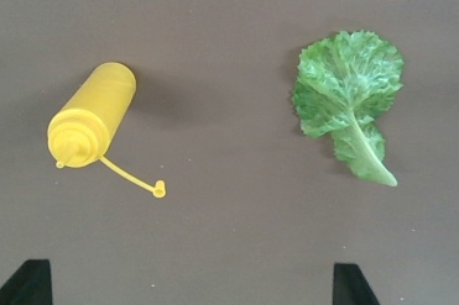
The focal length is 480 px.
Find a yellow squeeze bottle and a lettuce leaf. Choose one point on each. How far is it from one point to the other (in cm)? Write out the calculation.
Yellow squeeze bottle: pixel (81, 131), depth ≈ 35.6 cm
Lettuce leaf: pixel (347, 84), depth ≈ 48.5 cm
Offset across the image ≈ 23.3 cm
Depth offset = 48.5 - 35.6 = 12.9 cm
Distance = sqrt(offset across the image^2 + depth offset^2) = sqrt(23.3^2 + 12.9^2) = 26.6 cm
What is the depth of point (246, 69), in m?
0.50
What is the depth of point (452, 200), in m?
0.56
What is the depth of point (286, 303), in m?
0.61
